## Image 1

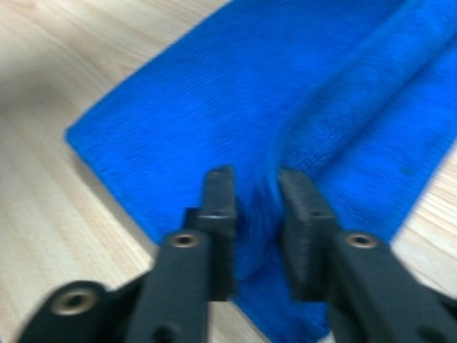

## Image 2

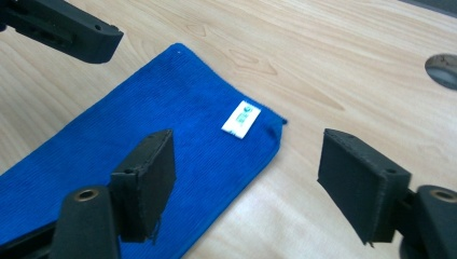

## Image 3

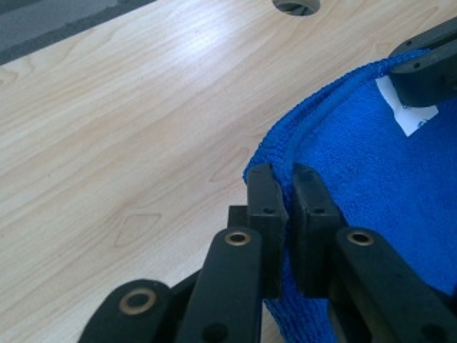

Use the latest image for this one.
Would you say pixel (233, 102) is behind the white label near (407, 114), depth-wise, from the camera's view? Yes.
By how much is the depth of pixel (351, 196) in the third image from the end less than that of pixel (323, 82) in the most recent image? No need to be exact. 6 in.
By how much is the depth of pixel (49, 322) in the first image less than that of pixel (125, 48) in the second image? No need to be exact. 9 in.
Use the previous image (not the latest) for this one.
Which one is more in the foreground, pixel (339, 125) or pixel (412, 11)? Pixel (339, 125).
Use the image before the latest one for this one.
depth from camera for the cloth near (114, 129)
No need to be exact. ~8 in.
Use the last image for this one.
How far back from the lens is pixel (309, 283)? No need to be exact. ~3 in.
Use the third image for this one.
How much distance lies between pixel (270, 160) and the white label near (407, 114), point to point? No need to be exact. ~4 in.
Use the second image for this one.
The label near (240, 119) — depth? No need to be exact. ~8 in.
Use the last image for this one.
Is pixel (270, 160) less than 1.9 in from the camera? No.
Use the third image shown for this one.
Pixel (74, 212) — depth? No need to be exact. ~8 in.
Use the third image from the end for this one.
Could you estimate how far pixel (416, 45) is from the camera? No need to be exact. ~6 in.
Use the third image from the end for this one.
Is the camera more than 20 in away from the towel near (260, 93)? No.
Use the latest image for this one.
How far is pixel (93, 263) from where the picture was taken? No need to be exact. ~7 in.
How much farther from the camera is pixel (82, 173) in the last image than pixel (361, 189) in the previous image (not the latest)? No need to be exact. 5 in.
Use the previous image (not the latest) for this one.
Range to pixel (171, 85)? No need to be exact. ~9 in.
